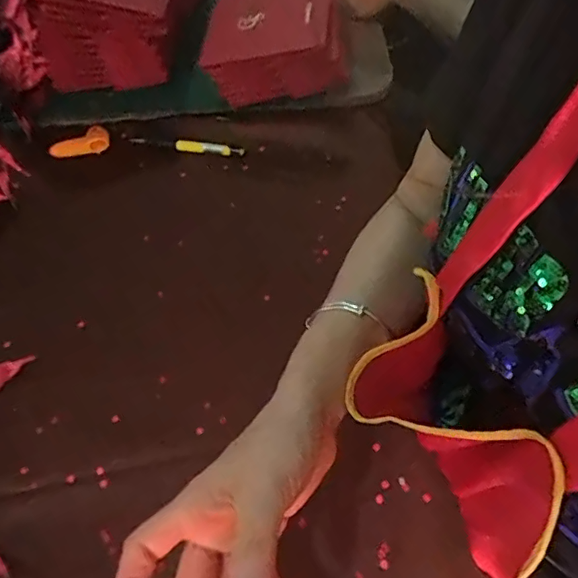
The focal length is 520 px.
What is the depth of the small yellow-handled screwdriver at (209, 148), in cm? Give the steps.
Edges: (174, 145), (245, 152)
Real size parallel to the image plane ≈ 7.7 cm
Apparent size = √((245 − 174)² + (152 − 145)²) = 71 px
Depth = focal length × real size ÷ apparent size = 520 × 7.7 ÷ 71 = 56.4 cm
